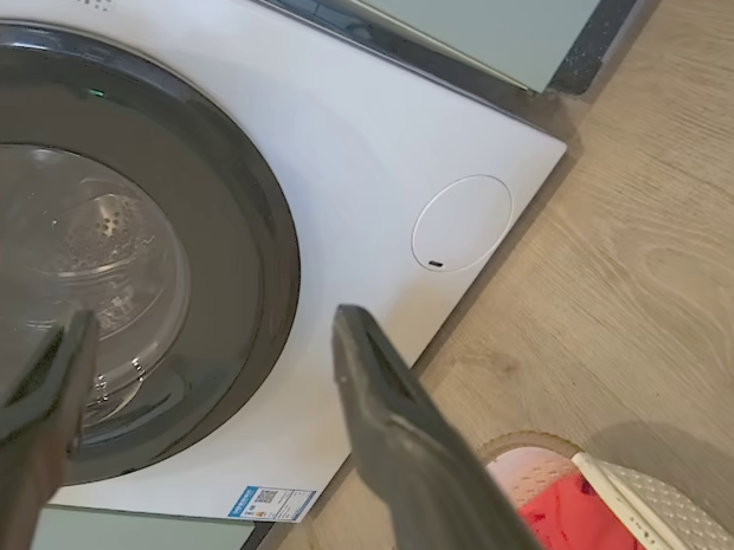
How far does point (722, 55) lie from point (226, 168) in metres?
0.453

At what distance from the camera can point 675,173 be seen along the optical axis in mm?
596

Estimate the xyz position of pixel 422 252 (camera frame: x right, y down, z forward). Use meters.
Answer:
(0.054, -0.024, 0.653)

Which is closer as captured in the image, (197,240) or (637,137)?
(197,240)

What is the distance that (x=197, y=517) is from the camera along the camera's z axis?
0.778m

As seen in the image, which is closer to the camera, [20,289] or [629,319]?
[20,289]

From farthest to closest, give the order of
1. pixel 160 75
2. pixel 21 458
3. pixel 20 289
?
1. pixel 20 289
2. pixel 160 75
3. pixel 21 458

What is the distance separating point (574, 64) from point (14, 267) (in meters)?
0.584

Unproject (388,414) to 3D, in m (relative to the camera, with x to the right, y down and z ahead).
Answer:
(0.003, 0.019, 0.087)

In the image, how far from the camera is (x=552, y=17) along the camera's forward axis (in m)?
0.582

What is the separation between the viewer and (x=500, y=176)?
64.2cm

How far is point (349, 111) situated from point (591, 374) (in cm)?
33.0

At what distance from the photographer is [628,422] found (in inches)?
22.79

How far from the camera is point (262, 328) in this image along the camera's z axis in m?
0.578

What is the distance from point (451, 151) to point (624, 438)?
291 mm

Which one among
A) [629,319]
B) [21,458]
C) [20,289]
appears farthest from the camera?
[629,319]

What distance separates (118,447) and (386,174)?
15.90 inches

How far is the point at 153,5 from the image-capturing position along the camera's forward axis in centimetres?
41.0

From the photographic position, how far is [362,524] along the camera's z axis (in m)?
0.805

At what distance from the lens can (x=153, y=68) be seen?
0.401 metres

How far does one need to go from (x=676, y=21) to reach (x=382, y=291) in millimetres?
385

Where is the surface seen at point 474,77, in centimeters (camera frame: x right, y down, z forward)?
(10.1, -19.1, 59.5)
